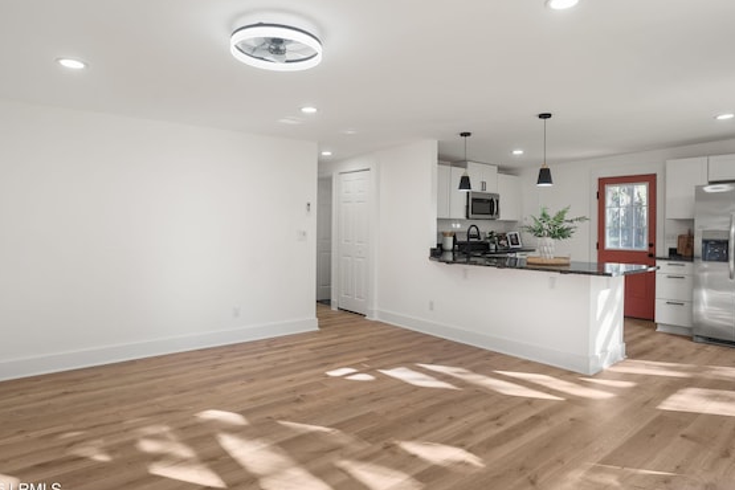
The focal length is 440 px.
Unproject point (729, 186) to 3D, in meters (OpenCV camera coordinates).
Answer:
(4.02, -0.66, 4.75)

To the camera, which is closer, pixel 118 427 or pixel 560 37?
pixel 560 37

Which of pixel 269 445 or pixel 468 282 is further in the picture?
pixel 468 282

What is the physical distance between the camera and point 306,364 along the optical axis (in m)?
4.31

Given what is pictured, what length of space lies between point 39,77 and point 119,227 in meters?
1.57

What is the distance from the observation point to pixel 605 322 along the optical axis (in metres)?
4.20

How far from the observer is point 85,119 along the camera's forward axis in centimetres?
422

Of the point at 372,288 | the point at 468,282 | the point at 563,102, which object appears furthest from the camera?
the point at 372,288

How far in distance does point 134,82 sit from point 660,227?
649cm

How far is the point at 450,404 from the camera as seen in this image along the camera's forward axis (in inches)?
130

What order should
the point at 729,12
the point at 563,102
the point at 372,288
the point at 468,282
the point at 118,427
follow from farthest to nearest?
the point at 372,288 > the point at 468,282 > the point at 563,102 > the point at 118,427 > the point at 729,12

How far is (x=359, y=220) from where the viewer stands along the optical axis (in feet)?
21.9

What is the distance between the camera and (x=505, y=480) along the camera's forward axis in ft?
7.62

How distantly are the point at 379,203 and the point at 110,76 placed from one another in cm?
373

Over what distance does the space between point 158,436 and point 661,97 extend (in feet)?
14.9

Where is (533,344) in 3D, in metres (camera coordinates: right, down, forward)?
(1.69, 1.01, 4.45)

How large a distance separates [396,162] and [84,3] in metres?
4.21

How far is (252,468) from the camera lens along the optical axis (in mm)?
2469

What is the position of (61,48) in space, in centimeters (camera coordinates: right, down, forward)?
(-190, -122, 275)

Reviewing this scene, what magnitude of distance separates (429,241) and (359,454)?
10.9 feet

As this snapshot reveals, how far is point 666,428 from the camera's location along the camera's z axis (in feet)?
9.48

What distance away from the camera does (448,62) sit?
289 cm

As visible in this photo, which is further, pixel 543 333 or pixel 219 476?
pixel 543 333
